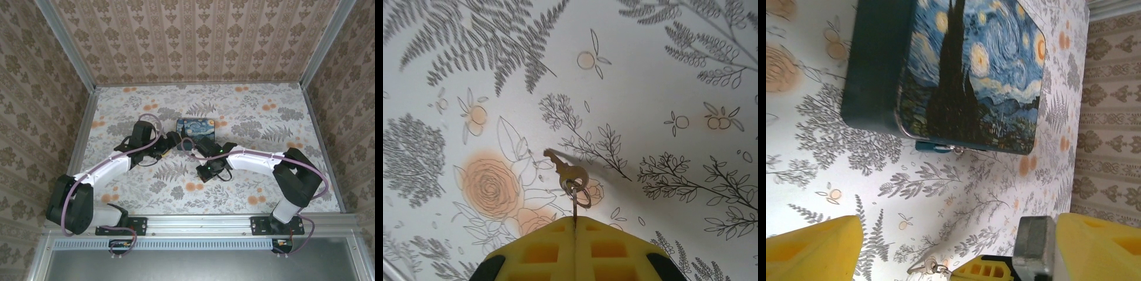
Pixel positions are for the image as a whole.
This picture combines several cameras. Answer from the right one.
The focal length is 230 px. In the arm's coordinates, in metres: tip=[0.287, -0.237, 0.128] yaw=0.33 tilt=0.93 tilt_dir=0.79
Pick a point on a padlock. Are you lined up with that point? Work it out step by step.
Padlock: at (1035, 249)
Where the gripper would land if lowered vertically: (840, 180)
Error right in the picture ≈ 0.070 m
Error up in the picture ≈ -0.041 m
Picture right, in the arm's axes = (cos(yaw), sin(yaw)) = (cos(0.33), sin(0.33)) = (0.946, 0.324)
Picture up, in the arm's axes = (-sin(yaw), cos(yaw)) = (-0.324, 0.946)
Move = error right * picture right + error up * picture up = 0.070 * (0.946, 0.324) + (-0.041) * (-0.324, 0.946) = (0.080, -0.016) m
Goal = tip + move = (0.287, -0.237) + (0.080, -0.016) = (0.367, -0.253) m
Length of the move = sqrt(0.080^2 + (-0.016)^2) = 0.082 m
Lined up (within 0.02 m)? 0.082 >= 0.02, so no
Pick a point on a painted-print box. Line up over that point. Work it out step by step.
Painted-print box: at (971, 70)
Where the gripper would land if lowered vertically: (840, 180)
Error right in the picture ≈ 0.057 m
Error up in the picture ≈ 0.076 m
Picture right, in the arm's axes = (cos(yaw), sin(yaw)) = (cos(0.33), sin(0.33)) = (0.946, 0.324)
Picture up, in the arm's axes = (-sin(yaw), cos(yaw)) = (-0.324, 0.946)
Move = error right * picture right + error up * picture up = 0.057 * (0.946, 0.324) + 0.076 * (-0.324, 0.946) = (0.029, 0.090) m
Goal = tip + move = (0.287, -0.237) + (0.029, 0.090) = (0.316, -0.147) m
Length of the move = sqrt(0.029^2 + 0.090^2) = 0.095 m
Already lined up (within 0.02 m)? 0.095 >= 0.02, so no
